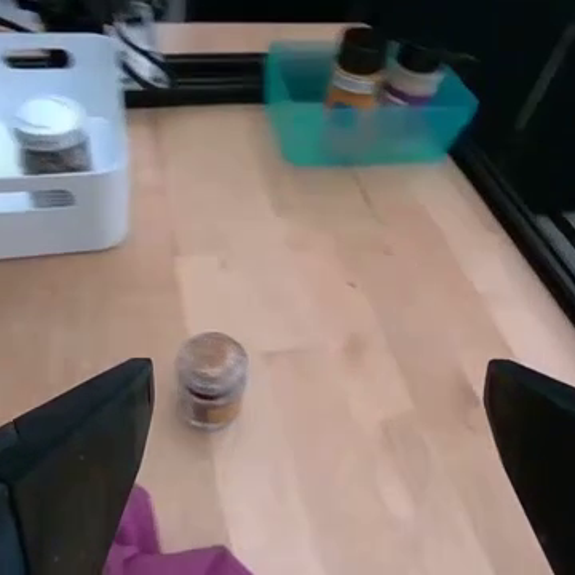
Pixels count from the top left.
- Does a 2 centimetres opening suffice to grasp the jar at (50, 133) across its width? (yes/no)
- no
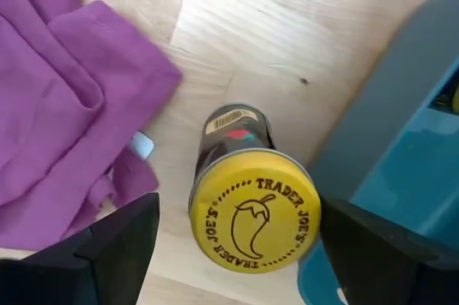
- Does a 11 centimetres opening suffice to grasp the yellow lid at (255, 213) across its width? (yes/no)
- yes
